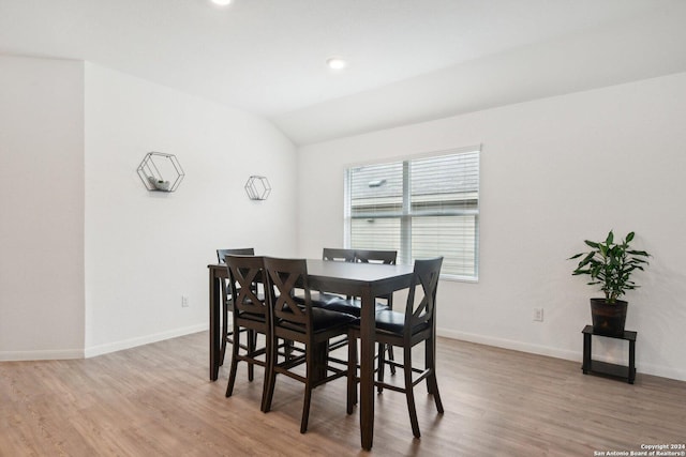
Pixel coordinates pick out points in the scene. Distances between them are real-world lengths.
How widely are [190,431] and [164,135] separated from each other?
3.02 m

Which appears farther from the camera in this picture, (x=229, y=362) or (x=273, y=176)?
(x=273, y=176)

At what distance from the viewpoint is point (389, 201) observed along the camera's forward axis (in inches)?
184

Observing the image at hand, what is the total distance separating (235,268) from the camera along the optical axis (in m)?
2.65

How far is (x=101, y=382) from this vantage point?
2.91m

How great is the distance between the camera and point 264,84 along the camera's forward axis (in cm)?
396

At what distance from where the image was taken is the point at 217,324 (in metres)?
3.05

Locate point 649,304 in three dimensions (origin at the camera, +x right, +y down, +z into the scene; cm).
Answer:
(244, 61, 308)

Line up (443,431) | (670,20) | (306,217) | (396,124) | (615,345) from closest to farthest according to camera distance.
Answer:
(443,431), (670,20), (615,345), (396,124), (306,217)

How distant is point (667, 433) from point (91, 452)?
3.15 m

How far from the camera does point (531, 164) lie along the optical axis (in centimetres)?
362

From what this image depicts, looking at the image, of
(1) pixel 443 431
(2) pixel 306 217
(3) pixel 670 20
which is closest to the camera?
(1) pixel 443 431

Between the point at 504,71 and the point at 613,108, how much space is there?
3.09ft

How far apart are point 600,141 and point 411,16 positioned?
6.45 feet

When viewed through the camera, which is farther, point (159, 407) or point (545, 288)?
point (545, 288)

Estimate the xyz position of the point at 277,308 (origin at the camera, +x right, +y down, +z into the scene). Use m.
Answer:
(-0.41, 0.50, 2.42)

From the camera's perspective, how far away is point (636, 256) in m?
3.14

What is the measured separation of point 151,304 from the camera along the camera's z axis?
3.97 m

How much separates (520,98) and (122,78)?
12.4ft

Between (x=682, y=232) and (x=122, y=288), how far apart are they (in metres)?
4.83

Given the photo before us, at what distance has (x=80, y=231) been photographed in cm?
347

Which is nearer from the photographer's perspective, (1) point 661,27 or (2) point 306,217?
(1) point 661,27

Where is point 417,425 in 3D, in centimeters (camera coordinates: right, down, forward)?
(42, 110, 216)
